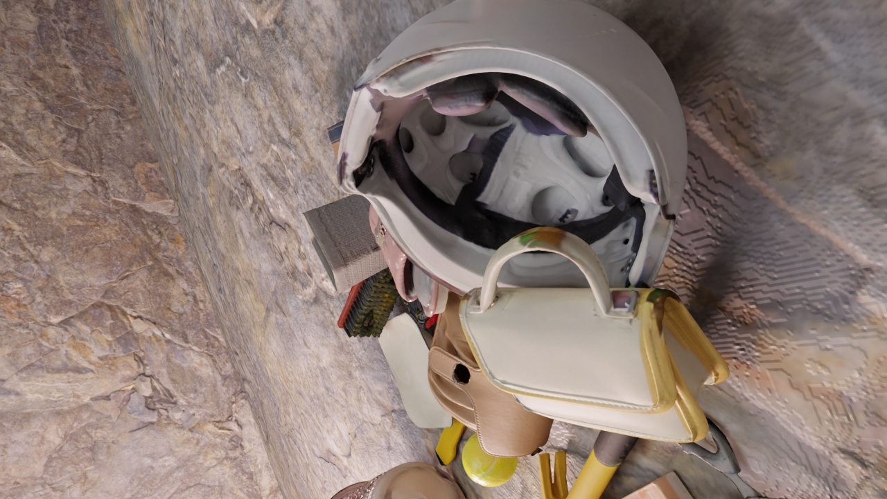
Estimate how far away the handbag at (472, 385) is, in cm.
62.3
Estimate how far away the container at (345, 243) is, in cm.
79.3
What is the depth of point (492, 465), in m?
0.72
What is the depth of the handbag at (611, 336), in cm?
42.4
